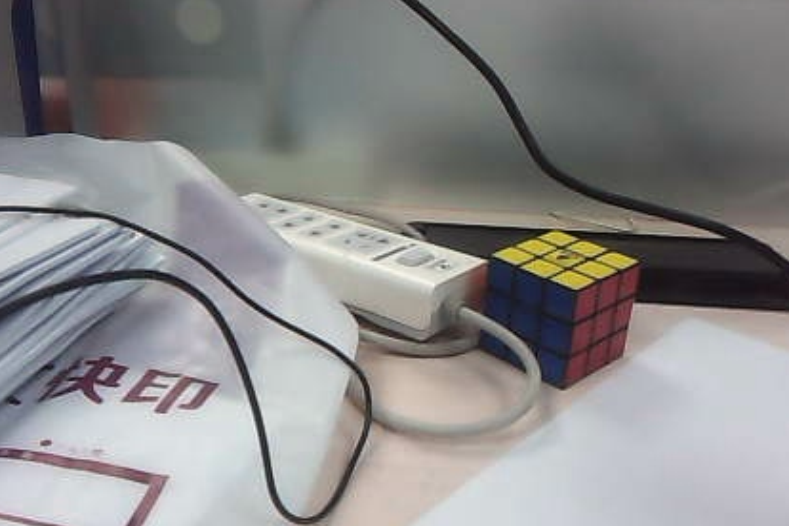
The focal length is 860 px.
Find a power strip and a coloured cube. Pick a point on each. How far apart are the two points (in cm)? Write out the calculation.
Power strip: pixel (406, 284), depth ~ 46.0 cm
Coloured cube: pixel (563, 290), depth ~ 42.8 cm
Offset in the image plane ~ 7.6 cm
Depth offset = 46.0 - 42.8 = 3.2 cm
Total distance = sqrt(offset in the image plane**2 + depth offset**2) = sqrt(7.6**2 + 3.2**2) = 8.2 cm
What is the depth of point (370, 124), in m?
0.655
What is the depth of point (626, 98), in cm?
63.2
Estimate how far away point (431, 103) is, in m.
0.645
